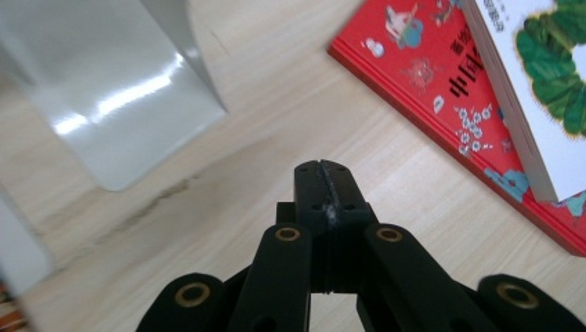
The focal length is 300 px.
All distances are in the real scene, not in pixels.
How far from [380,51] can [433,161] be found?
0.086m

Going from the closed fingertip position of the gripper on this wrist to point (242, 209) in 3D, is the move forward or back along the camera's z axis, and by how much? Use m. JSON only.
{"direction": "forward", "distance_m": 0.074}

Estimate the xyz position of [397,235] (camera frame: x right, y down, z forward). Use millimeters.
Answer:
(26, 17, 74)

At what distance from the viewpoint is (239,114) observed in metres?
0.193

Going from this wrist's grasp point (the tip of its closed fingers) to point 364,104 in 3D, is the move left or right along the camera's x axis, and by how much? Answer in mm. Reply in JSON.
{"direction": "right", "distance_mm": 40}

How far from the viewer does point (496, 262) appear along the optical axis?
21.6cm

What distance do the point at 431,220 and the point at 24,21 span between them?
28.5 centimetres

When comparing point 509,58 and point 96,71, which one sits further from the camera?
point 509,58

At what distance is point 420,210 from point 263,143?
119 mm

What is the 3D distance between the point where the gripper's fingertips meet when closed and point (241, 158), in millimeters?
89

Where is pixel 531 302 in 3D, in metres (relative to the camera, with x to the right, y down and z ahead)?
(0.043, 0.024, 0.054)

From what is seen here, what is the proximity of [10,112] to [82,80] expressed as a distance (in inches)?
1.62

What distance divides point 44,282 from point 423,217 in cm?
23.4

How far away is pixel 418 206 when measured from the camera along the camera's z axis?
210mm

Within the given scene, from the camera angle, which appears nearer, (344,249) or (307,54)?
(344,249)

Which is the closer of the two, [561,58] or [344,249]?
[344,249]

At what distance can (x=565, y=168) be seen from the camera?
0.206 meters

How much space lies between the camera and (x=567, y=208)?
22.1 centimetres

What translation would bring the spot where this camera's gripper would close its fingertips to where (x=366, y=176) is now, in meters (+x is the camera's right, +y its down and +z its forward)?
(0.041, 0.000, 0.092)

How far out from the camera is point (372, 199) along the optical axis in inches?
8.04

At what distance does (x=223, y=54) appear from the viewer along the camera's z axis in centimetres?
19.6

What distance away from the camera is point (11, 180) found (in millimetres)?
166

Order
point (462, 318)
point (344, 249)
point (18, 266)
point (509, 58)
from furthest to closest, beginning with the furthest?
1. point (509, 58)
2. point (18, 266)
3. point (344, 249)
4. point (462, 318)

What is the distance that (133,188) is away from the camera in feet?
0.580

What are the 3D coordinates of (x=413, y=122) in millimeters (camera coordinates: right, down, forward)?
(86, -31, 213)

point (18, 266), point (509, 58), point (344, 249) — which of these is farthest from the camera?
point (509, 58)

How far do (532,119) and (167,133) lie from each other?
0.244 metres
